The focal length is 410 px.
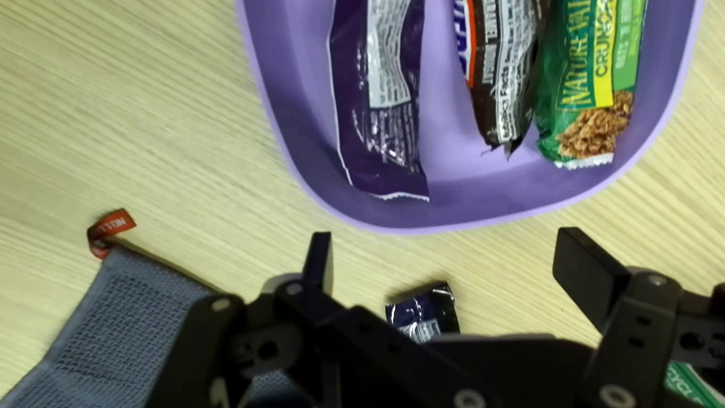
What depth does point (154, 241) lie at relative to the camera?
0.808 feet

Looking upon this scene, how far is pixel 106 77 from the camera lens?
0.657 ft

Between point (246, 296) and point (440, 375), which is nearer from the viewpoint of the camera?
point (440, 375)

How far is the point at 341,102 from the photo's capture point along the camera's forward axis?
0.177 m

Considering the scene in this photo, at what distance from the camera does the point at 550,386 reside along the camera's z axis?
7.9cm

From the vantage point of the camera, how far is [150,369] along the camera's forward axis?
292 mm

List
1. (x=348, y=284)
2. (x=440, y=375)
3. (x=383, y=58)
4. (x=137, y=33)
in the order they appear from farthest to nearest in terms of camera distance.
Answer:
(x=348, y=284) > (x=137, y=33) > (x=383, y=58) > (x=440, y=375)

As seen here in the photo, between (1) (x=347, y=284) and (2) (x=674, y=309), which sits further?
(1) (x=347, y=284)

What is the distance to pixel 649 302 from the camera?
0.100 m

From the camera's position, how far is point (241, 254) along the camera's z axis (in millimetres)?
253

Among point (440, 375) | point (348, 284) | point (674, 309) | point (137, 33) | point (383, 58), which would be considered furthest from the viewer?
point (348, 284)

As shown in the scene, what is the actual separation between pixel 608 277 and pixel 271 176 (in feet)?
0.552

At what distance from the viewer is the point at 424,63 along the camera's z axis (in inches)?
7.99

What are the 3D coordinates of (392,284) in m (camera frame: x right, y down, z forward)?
(0.017, 0.056, 0.271)

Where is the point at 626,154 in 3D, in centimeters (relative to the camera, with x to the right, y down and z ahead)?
(12.6, -2.1, 20.1)

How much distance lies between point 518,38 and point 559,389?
13.7cm

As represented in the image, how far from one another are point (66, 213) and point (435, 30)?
0.225 m

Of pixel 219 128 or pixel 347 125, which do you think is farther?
pixel 219 128

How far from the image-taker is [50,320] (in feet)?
0.892

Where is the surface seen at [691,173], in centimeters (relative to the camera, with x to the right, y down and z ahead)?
(18.8, -1.5, 23.9)

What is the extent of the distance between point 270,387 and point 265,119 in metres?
0.205

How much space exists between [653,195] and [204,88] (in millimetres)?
259

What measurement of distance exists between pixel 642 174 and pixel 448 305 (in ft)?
0.449
